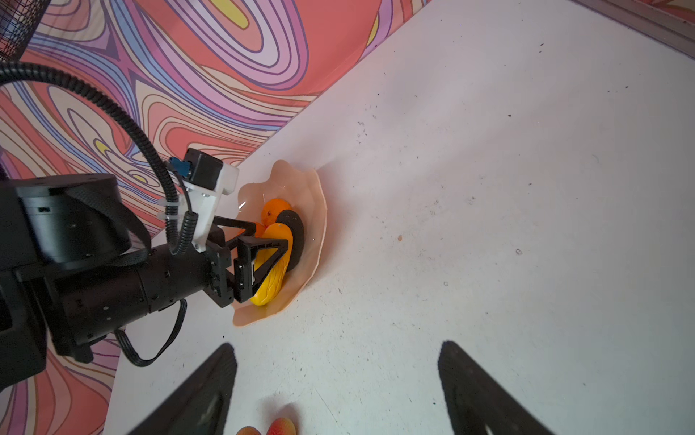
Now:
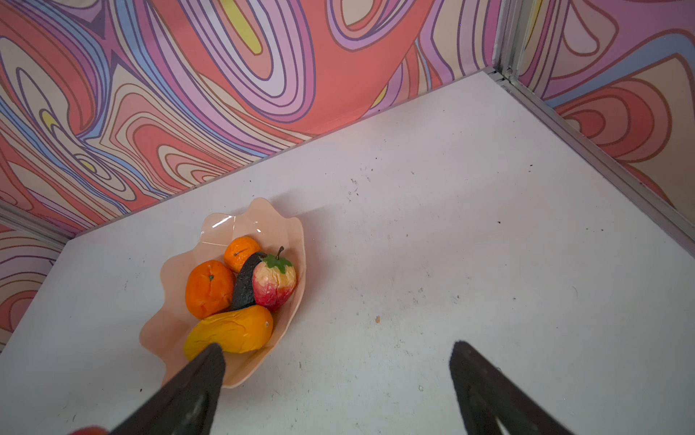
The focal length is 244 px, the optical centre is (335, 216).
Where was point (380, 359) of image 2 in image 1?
[407, 269]
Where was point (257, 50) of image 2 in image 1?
[245, 24]
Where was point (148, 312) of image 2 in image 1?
hidden
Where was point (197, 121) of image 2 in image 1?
[212, 112]
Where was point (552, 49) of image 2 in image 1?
out of view
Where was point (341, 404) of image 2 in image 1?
[379, 311]
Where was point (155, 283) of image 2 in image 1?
hidden
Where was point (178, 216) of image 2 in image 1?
[219, 202]
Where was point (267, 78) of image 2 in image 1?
[261, 50]
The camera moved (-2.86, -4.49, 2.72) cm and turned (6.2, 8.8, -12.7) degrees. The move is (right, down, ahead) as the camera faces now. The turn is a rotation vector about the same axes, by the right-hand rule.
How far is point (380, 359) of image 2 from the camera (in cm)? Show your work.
In image 1: (407, 269)
Lens distortion: small, but non-square pixels can throw off triangulation
Depth by eye: about 28.2 cm
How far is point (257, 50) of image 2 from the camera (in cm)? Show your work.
In image 1: (245, 24)
Lens distortion: small, but non-square pixels can throw off triangulation
Depth by eye: about 45.4 cm
